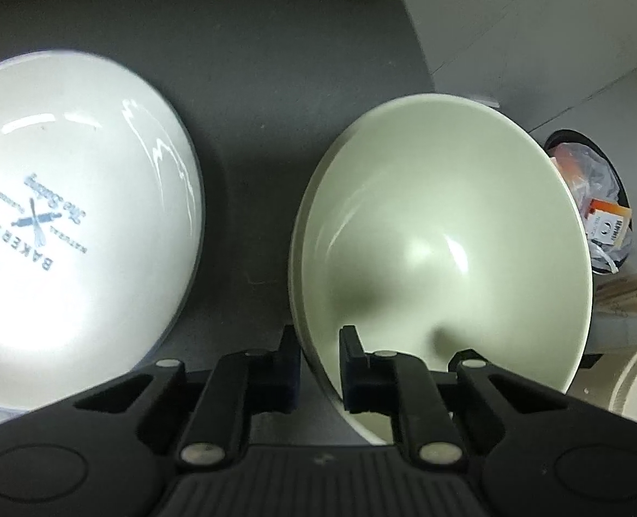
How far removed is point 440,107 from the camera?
0.518ft

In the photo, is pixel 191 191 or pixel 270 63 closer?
pixel 191 191

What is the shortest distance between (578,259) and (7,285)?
273 millimetres

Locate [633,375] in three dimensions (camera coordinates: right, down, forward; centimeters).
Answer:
(32.9, 12.7, 32.1)

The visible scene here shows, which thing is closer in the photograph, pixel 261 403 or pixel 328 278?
pixel 261 403

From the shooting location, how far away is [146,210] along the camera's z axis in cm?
17.5

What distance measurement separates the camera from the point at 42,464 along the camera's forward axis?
49mm

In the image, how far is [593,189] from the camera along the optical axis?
1.594ft

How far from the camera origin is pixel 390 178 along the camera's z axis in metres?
0.190

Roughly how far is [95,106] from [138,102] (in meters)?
0.025

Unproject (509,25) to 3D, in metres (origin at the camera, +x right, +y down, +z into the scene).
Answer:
(0.231, -0.280, 0.395)

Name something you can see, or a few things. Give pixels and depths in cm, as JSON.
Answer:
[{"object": "deep round bowl", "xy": [441, 246], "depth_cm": 20.6}, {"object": "shallow white porcelain plate", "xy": [37, 235], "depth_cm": 16.3}, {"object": "dark grey tabletop", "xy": [228, 55], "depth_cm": 22.0}]

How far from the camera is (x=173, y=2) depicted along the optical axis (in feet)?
0.699

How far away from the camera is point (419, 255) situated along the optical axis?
0.207 meters

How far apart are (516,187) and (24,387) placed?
24.3cm

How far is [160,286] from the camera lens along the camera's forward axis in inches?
6.44

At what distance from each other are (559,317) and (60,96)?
0.271 meters

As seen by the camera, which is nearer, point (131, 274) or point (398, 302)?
point (131, 274)
